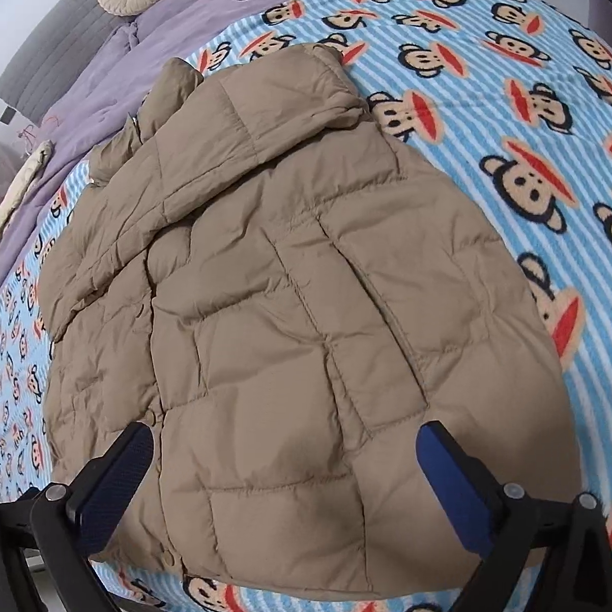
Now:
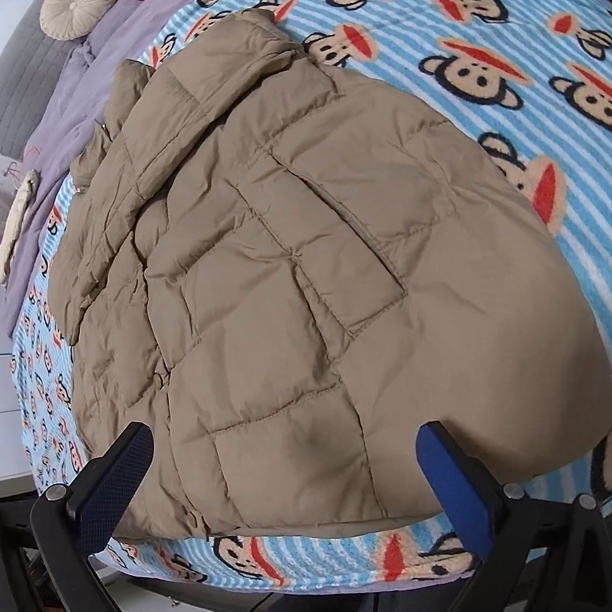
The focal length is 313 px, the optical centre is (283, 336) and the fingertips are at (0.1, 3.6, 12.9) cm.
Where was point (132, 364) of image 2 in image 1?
[124, 394]
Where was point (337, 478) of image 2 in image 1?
[332, 555]
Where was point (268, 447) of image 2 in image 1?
[269, 516]
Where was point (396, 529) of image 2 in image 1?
[375, 600]
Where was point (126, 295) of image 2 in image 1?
[127, 316]
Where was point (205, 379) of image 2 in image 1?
[208, 435]
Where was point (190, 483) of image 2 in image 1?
[175, 528]
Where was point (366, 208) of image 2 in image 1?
[408, 315]
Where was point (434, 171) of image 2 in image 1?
[478, 292]
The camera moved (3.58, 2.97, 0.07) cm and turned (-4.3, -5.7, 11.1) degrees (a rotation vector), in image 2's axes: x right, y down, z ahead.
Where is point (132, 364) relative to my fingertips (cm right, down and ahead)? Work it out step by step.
Same point in image 1: (124, 394)
Lens distortion: significant, but it mostly cancels in the depth
Without the rotation = (124, 394) rotated by (4.3, 5.7, -11.1) degrees = (174, 393)
Disparity in x = 174 - 132 = 42 px
Pixels from centre = 174 - 283 = -109 px
Depth = (focal length * move right - pixels from centre * move ahead) / disparity = (313 * 3.58 - (-109) * 0.07) / 42 = (1120.54 - (-7.63)) / 42 = 1128.17 / 42 = 26.9 cm
Right of the camera ≈ -14.2 cm
Down from the camera ≈ 2.6 cm
From the fingertips = (right, down, depth) - fingertips = (-14.2, 2.6, 26.9) - (0.1, 3.6, 12.9) = (-14.3, -1.0, 14.0) cm
Would closing now pinch that exact spot? no
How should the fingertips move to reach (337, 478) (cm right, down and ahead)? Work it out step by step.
Same point in image 1: (332, 555)
Lens distortion: too large to triangulate
Depth by eye ≈ 13.9 cm
Right of the camera ≈ 2.6 cm
Down from the camera ≈ 6.9 cm
From the fingertips = (right, down, depth) - fingertips = (2.6, 6.9, 13.9) - (0.1, 3.6, 12.9) = (2.5, 3.3, 1.0) cm
Would closing now pinch that exact spot? no
